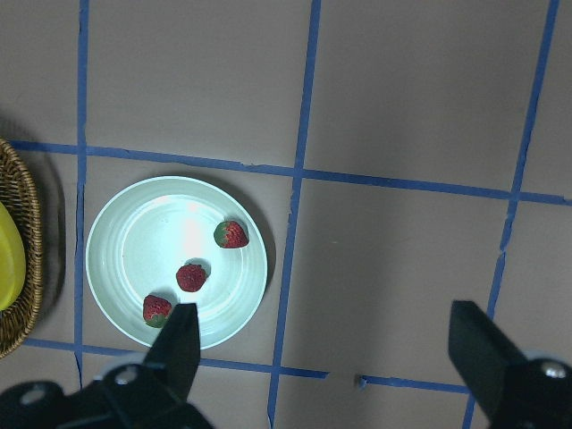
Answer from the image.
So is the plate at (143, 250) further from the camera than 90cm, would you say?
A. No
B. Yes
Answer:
A
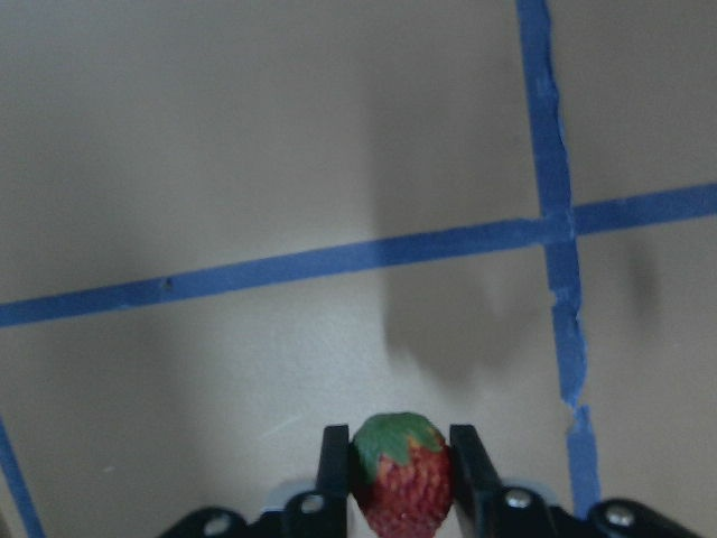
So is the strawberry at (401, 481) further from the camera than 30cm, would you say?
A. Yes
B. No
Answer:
B
